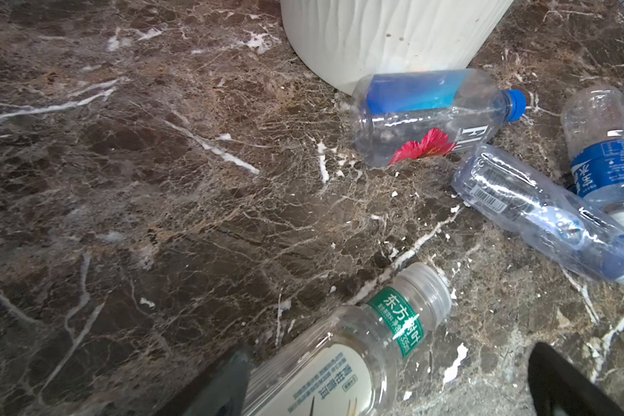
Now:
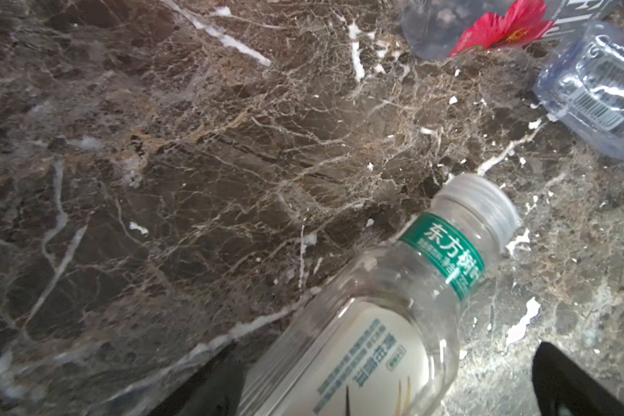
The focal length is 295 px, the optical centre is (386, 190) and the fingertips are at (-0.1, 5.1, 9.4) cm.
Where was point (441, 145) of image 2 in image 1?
[387, 227]
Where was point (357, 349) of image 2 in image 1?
[325, 371]
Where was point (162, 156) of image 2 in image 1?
[171, 244]
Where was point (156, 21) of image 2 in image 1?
[175, 145]
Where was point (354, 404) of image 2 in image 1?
[316, 410]
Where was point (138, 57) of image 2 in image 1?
[158, 171]
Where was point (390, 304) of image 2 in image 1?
[347, 342]
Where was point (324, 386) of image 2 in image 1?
[298, 394]
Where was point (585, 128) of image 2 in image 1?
[488, 211]
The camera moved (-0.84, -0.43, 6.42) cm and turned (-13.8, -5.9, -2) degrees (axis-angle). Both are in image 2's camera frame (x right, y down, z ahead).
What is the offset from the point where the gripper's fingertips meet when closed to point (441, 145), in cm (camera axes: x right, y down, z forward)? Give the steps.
Match in image 1: (387, 227)
Lens distortion: small
With the camera's turn undone = (387, 227) rotated by (13.8, 5.9, 2) degrees = (418, 156)
Shift in x = 418 - 441 = -23 px
Pixels from centre = 418 - 386 = 32 px
Depth = (focal length * move right - pixels from centre * move ahead) / shift = (295 * (-0.84) - 32 * 6.42) / (-23) = (-247.8 - 205.44) / (-23) = -453.24 / (-23) = 19.7 cm
Right of the camera ~ 3.7 cm
Down from the camera ~ -2.8 cm
From the fingertips = (right, down, depth) - fingertips = (3.7, -2.8, 19.7) - (-0.1, 5.1, 9.4) = (3.8, -7.9, 10.3) cm
Between the fingers? no
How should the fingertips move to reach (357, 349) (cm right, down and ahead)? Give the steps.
Match in image 1: (325, 371)
Lens distortion: small
With the camera's turn undone = (325, 371) rotated by (13.8, 5.9, 2) degrees = (357, 281)
Shift in y = 281 - 349 = -68 px
Pixels from centre = 281 - 190 = 91 px
Depth = (focal length * move down - pixels from centre * move ahead) / shift = (295 * (-0.43) - 91 * 6.42) / (-68) = (-126.85 - 584.22) / (-68) = -711.07 / (-68) = 10.5 cm
Right of the camera ~ -1.0 cm
Down from the camera ~ 5.3 cm
From the fingertips = (right, down, depth) - fingertips = (-1.0, 5.3, 10.5) - (-0.1, 5.1, 9.4) = (-0.9, 0.2, 1.1) cm
Between the fingers? maybe
